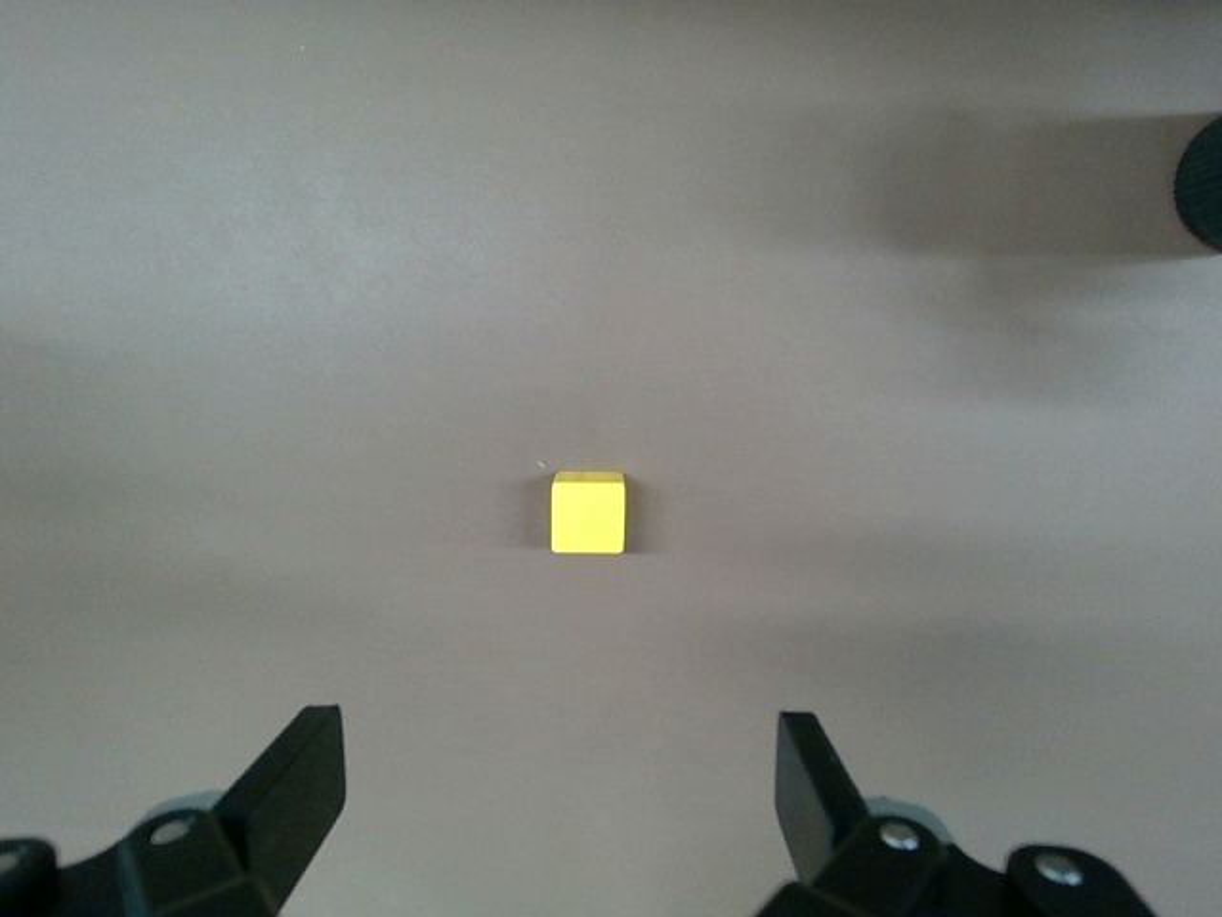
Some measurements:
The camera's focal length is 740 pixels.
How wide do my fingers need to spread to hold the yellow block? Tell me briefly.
49 millimeters or so.
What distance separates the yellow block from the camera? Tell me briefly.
I'd estimate 503 millimeters.
